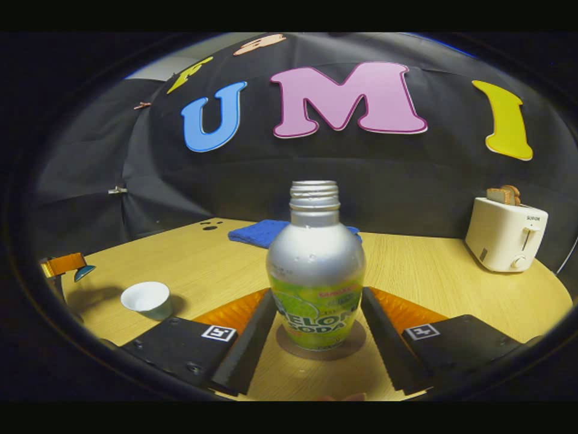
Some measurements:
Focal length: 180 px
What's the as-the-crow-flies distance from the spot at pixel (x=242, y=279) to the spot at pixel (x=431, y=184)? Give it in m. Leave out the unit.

0.469

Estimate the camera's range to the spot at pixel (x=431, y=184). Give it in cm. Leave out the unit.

32.8

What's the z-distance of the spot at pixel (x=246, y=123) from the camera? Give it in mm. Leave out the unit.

464

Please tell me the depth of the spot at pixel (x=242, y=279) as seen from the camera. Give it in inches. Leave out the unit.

11.3

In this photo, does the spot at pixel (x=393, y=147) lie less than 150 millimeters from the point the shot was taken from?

No

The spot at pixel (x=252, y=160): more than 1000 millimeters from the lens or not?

No

